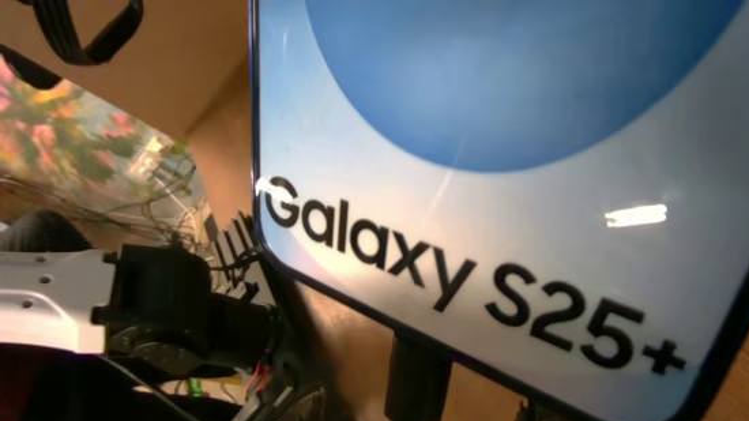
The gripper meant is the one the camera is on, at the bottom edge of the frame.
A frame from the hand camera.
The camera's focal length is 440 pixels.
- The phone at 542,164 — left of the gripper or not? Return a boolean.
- false
